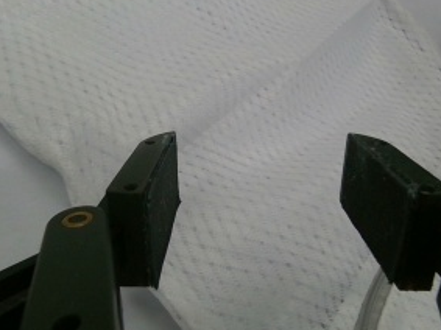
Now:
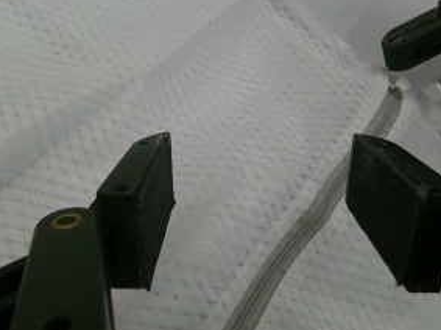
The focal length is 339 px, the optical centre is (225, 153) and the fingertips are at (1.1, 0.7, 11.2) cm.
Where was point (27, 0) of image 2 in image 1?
out of view
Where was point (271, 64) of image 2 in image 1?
[390, 70]
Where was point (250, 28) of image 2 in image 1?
[369, 35]
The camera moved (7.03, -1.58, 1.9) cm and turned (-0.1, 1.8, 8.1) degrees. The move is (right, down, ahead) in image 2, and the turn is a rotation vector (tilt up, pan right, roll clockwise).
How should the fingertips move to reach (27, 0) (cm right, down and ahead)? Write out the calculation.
In image 1: out of view, so can't triangulate
Estimated depth ≈ 19.1 cm
Right of the camera ≈ -11.3 cm
Down from the camera ≈ -8.7 cm
Offset = (right, down, depth) - fingertips = (-11.3, -8.7, 19.1) - (1.1, 0.7, 11.2) = (-12.4, -9.4, 7.9) cm
Would the fingertips close on that exact spot? no
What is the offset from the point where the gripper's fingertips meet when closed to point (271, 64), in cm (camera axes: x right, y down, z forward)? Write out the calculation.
In image 1: (390, 70)
Lens distortion: small
With the camera's turn undone = (390, 70) rotated by (0.1, -1.8, -8.1) degrees = (364, 49)
Parallax in x = 364 - 271 = 93 px
Pixels from centre = 364 - 225 = 139 px
Depth = (focal length · move right - pixels from centre · move ahead) / parallax = (339 · 7.03 - 139 · 1.9) / 93 = (2383.17 - 264.1) / 93 = 2119.07 / 93 = 22.8 cm
Right of the camera = (x - centre x) · depth / focal length = (271 - 225) · 22.8 / 339 = 3.1 cm
Down from the camera = (y - centre y) · depth / focal length = (64 - 153) · 22.8 / 339 = -6.0 cm
Offset = (right, down, depth) - fingertips = (3.1, -6.0, 22.8) - (1.1, 0.7, 11.2) = (2.0, -6.7, 11.6) cm
Would the fingertips close on that exact spot? no
